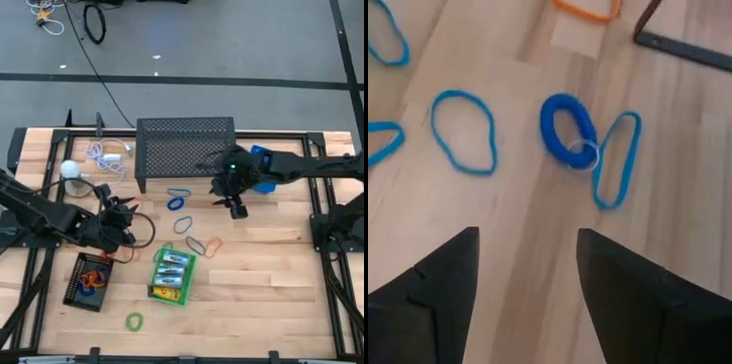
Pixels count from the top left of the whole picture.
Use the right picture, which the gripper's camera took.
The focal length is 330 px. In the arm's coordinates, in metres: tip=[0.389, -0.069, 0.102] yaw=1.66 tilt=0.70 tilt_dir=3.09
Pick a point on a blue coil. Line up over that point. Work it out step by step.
Blue coil: pixel (569, 126)
Where the gripper would land: (500, 266)
Error right in the picture ~ 0.053 m
Error up in the picture ~ 0.106 m
Picture right, in the arm's axes = (cos(yaw), sin(yaw)) = (cos(1.66), sin(1.66)) = (-0.089, 0.996)
Picture up, in the arm's axes = (-sin(yaw), cos(yaw)) = (-0.996, -0.089)
Move = error right * picture right + error up * picture up = 0.053 * (-0.089, 0.996) + 0.106 * (-0.996, -0.089) = (-0.110, 0.043) m
New position = tip + move = (0.389, -0.069) + (-0.110, 0.043) = (0.279, -0.026) m
Length of the move = sqrt((-0.110)**2 + 0.043**2) = 0.118 m
Already lined up (within 0.02 m)? 0.118 >= 0.02, so no
